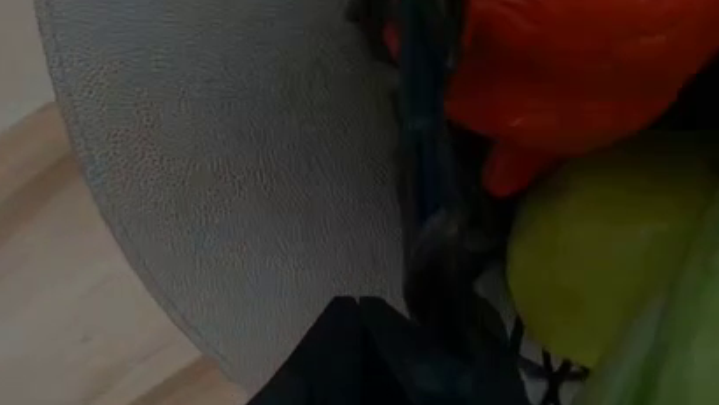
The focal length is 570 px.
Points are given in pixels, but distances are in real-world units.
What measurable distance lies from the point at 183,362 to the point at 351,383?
0.130 meters

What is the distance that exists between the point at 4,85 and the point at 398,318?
0.133 meters

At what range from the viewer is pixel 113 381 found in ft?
0.581

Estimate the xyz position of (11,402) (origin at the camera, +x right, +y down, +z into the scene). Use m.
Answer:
(-0.111, 0.064, 0.168)

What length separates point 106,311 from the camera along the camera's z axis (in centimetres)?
17.3

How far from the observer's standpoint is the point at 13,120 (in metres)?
0.155

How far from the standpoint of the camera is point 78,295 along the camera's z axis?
0.554ft

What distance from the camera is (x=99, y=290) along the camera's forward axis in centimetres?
17.1

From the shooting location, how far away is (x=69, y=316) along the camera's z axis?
0.169 meters

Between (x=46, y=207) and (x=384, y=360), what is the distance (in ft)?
0.426

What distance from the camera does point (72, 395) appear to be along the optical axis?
174mm

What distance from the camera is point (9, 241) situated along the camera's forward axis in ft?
0.524

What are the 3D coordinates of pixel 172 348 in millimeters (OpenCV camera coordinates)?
(-62, 48, 182)

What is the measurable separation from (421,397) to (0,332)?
153 mm

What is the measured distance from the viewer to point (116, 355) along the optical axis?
0.578ft

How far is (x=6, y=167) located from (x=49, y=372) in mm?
66

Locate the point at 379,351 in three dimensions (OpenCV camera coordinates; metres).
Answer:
(0.003, 0.021, 0.080)
